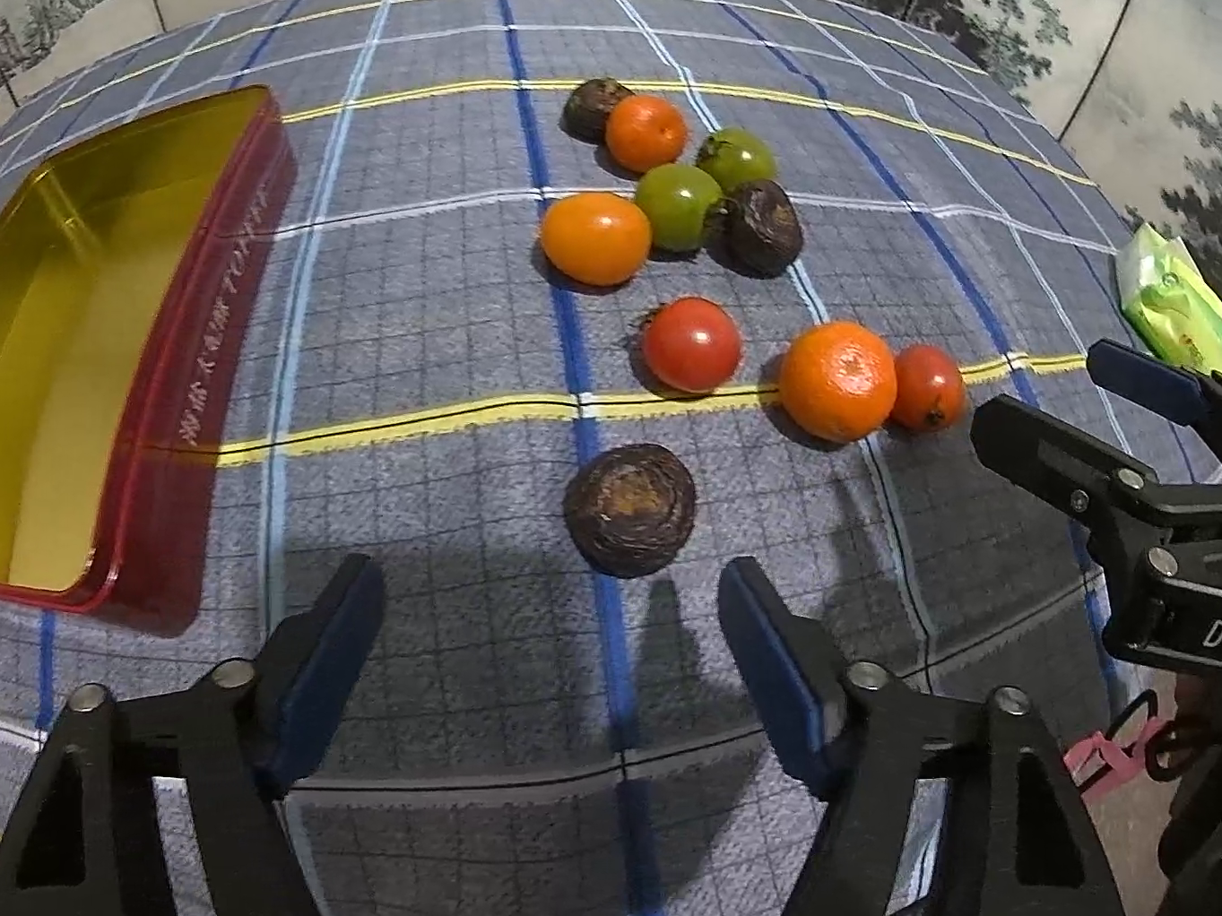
How wide should I open the fingers to get around the brown fruit?
It's about 3.6 centimetres across.
For this image, determine the depth of the brown fruit.
The depth is 14.1 centimetres.
Depth of the red tomato from the viewer?
Somewhere near 15.7 centimetres.
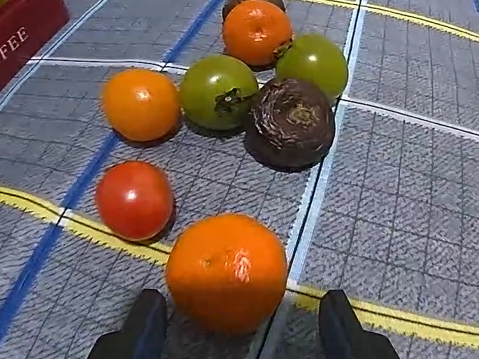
How wide should I open the fingers to get around the vivid orange mandarin?
It's about 3.8 centimetres across.
For this image, determine the depth of the vivid orange mandarin.
The depth is 11.4 centimetres.
Depth of the checked cloth from the viewer?
Somewhere near 17.1 centimetres.
